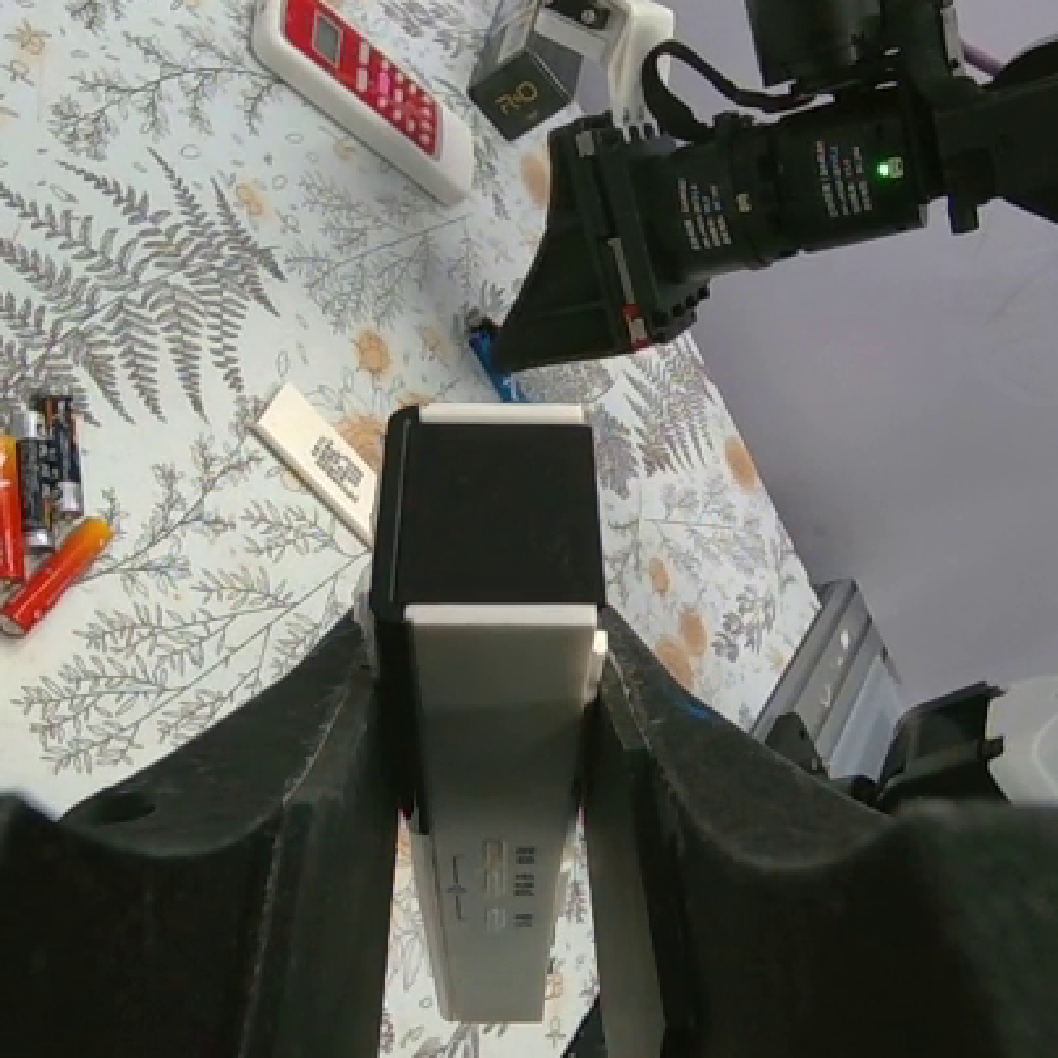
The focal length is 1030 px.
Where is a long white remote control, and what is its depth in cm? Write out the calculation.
Pixel: (305, 43)
Edges: (258, 4), (473, 176)
Apparent span = √((473 − 258)² + (176 − 4)²) = 275 px
Real span ≈ 13.3 cm
Distance from the camera = focal length × real span ÷ apparent span = 1030 × 13.3 ÷ 275 = 49.8 cm
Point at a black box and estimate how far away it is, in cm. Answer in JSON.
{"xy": [527, 74], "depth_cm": 57.8}
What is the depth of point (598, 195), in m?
0.423
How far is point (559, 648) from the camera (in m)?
0.100
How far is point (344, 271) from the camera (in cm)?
45.2
